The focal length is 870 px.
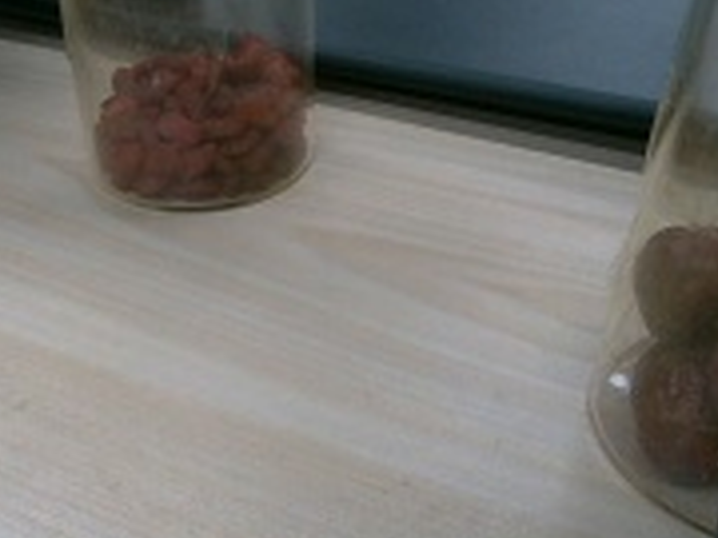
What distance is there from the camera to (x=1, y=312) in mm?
196

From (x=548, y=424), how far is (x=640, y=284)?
3.8cm

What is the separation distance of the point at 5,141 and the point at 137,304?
0.10m

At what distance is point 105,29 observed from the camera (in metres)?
0.21

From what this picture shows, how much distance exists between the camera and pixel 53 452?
0.533ft

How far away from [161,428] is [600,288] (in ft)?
0.35

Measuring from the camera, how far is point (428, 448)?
169 mm

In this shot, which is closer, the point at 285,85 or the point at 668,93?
the point at 668,93

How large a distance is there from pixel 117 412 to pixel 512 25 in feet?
0.70

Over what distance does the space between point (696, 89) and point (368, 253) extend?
0.10 m

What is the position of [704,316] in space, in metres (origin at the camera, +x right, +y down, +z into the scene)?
(0.052, 0.008, 0.139)

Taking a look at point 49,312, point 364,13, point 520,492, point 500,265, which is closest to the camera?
point 520,492

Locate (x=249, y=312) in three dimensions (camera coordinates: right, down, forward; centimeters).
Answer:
(-2.6, 1.0, 19.9)

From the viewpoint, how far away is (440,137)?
26.8cm

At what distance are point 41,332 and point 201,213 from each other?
0.193ft

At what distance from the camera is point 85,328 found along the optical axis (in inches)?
7.59

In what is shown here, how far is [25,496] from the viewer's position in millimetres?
154

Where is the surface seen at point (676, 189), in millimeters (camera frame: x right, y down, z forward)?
(47, -12, 139)

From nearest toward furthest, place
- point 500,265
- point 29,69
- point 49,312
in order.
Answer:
point 49,312 < point 500,265 < point 29,69

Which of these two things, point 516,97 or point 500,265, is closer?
point 500,265

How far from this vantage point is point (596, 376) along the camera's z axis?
0.17m

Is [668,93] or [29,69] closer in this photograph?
[668,93]

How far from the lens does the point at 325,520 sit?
153 mm
